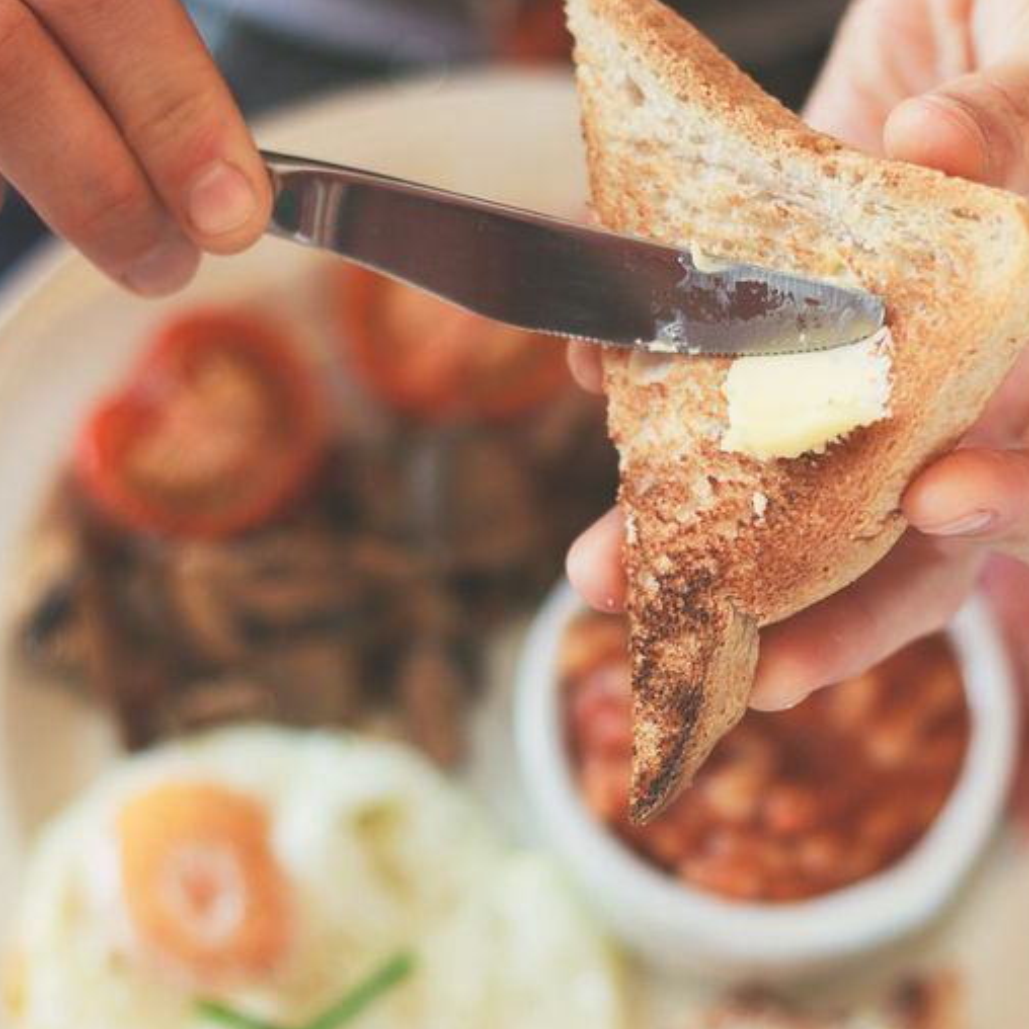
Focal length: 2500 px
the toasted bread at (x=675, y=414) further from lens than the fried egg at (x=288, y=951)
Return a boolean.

false

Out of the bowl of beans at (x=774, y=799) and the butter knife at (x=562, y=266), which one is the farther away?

The bowl of beans is deeper.

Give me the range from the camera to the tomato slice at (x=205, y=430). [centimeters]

Approximately 53.1 centimeters.

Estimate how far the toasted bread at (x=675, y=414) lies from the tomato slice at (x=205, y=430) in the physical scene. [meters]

Approximately 0.163 meters.

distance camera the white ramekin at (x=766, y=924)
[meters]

The depth is 0.477 meters.

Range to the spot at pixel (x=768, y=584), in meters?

0.390 meters or so.

